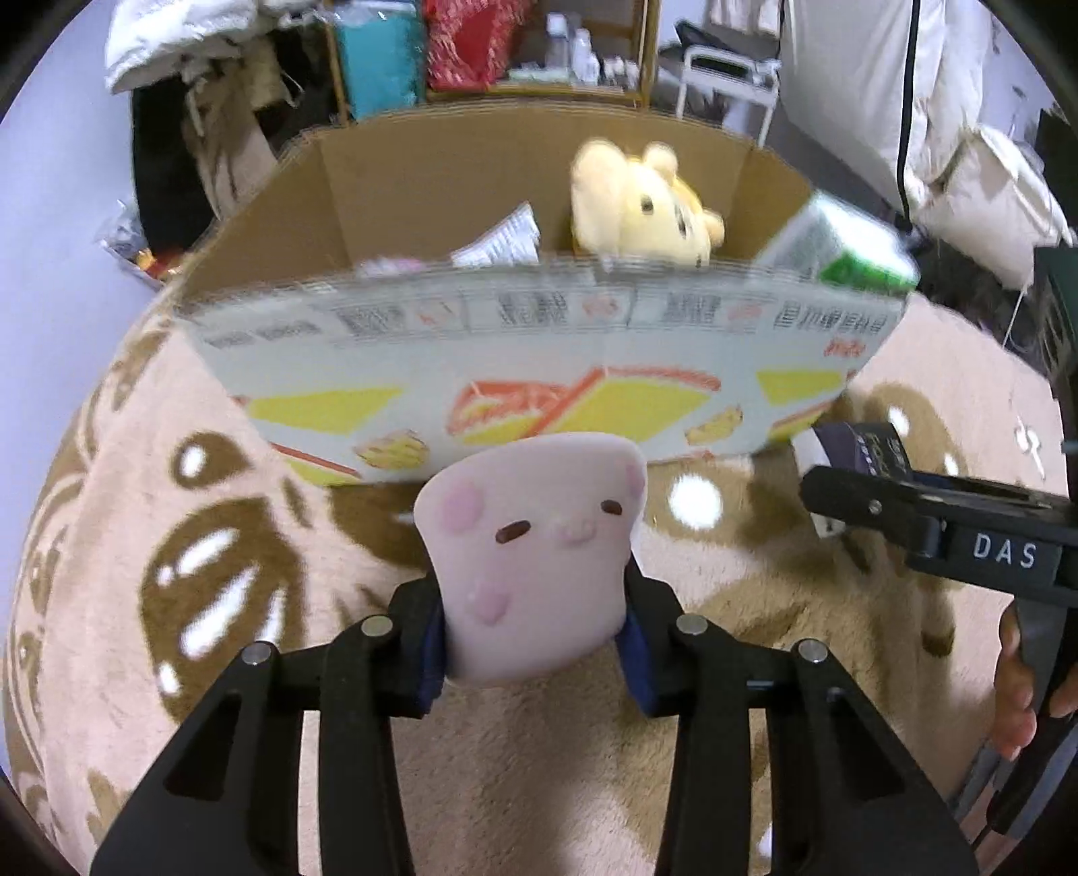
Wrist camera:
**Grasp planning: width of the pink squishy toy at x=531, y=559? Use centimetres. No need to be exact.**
Roughly 4 cm.

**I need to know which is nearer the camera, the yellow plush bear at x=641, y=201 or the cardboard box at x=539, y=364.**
The cardboard box.

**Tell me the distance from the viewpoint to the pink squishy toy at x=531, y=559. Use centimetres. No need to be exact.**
Roughly 8 cm.

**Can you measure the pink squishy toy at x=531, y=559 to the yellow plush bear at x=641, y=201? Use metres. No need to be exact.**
Roughly 0.16 m.

